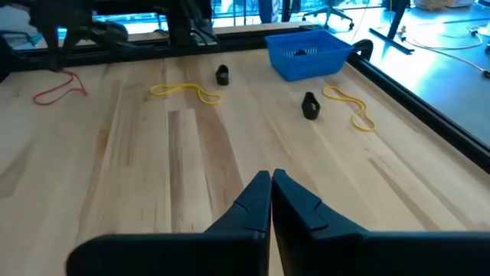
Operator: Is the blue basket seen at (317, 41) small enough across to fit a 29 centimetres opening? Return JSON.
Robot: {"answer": true}
